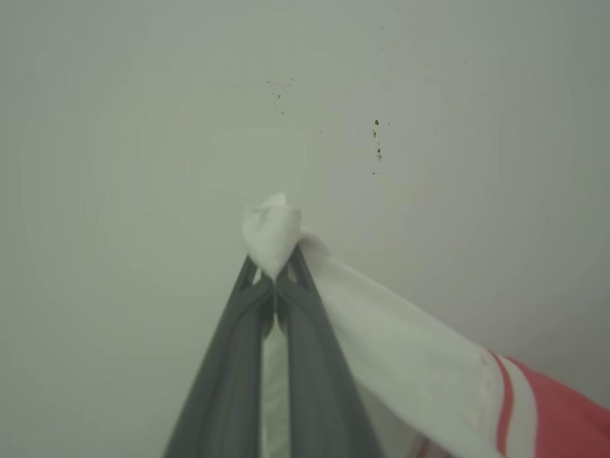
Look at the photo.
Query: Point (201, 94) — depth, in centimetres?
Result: about 36.3 cm
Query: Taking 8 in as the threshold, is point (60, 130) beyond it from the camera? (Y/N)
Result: Y
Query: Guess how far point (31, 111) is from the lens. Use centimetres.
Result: about 33.5 cm
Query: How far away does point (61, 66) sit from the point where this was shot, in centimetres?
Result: about 34.9 cm
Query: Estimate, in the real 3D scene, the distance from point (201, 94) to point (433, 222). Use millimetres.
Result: about 302 mm
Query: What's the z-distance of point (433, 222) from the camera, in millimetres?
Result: about 318 mm
